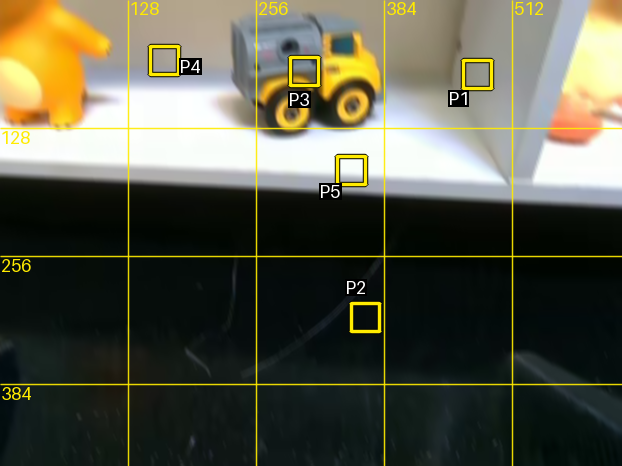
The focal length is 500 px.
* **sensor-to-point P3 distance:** 31.8 centimetres.
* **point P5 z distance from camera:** 30.1 centimetres.
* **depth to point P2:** 33.0 centimetres.
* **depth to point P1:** 36.5 centimetres.
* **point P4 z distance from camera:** 45.4 centimetres.
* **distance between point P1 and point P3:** 12.7 centimetres.
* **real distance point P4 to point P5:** 25.5 centimetres.
